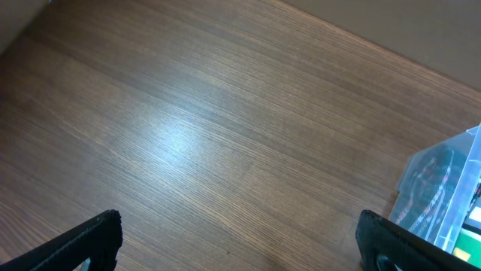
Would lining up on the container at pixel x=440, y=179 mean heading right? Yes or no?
yes
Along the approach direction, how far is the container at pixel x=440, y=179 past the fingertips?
15.0 cm
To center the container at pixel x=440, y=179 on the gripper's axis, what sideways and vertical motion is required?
right by 22.1 cm, down by 8.9 cm
